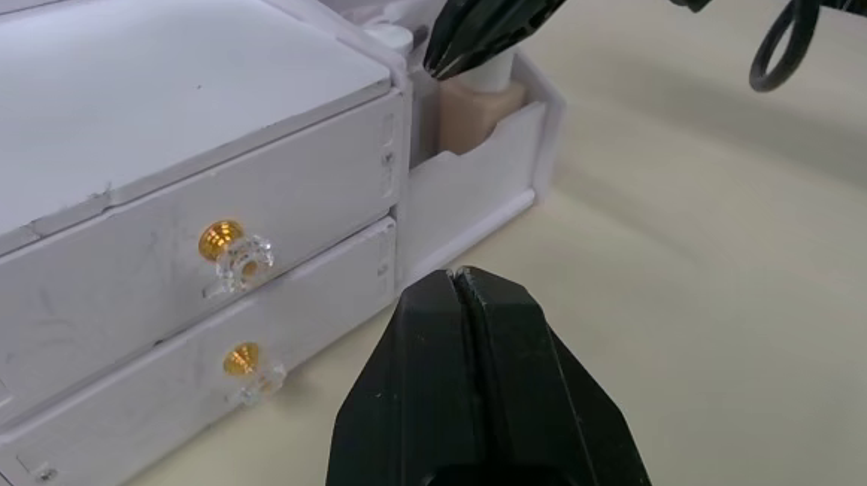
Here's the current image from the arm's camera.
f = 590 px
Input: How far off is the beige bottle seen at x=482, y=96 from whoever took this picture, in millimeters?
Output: about 279 millimeters
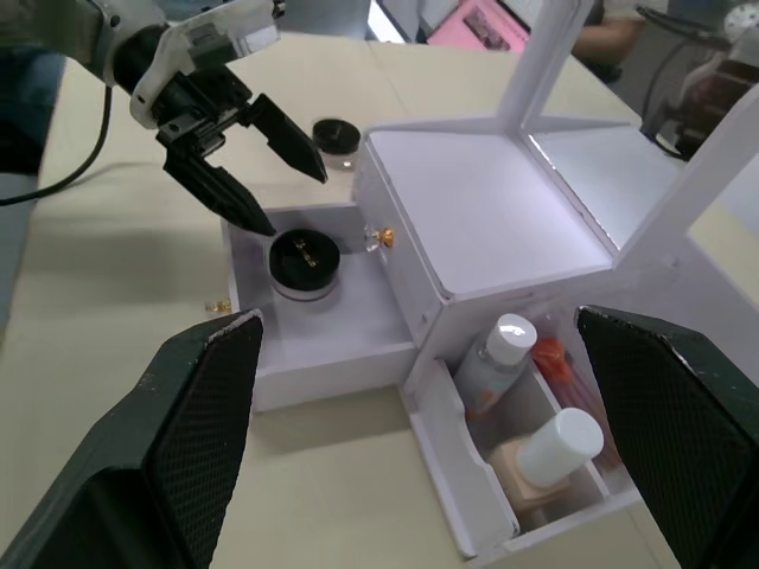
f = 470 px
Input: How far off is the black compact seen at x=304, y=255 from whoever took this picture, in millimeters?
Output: about 355 millimeters
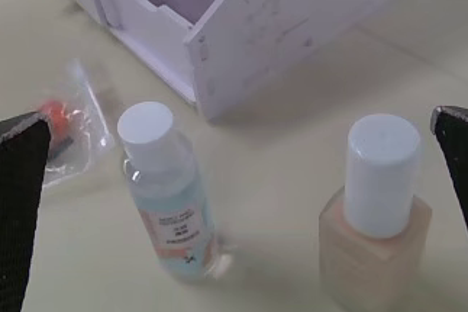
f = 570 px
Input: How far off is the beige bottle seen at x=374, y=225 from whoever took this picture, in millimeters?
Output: about 204 millimeters
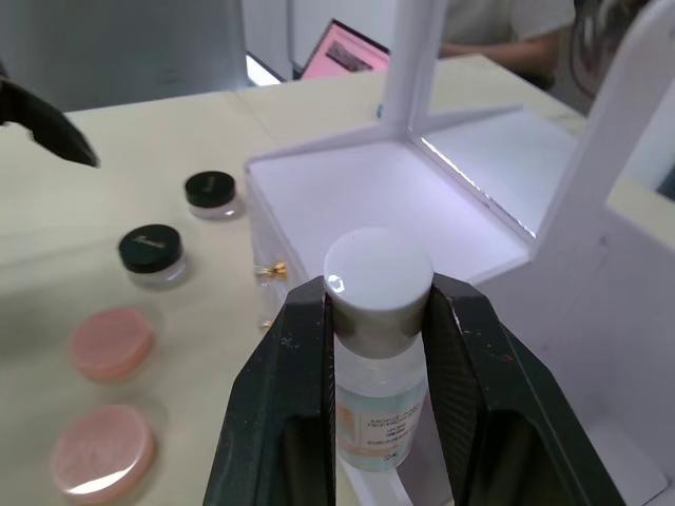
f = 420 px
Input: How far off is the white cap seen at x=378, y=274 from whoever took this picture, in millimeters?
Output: about 89 millimeters
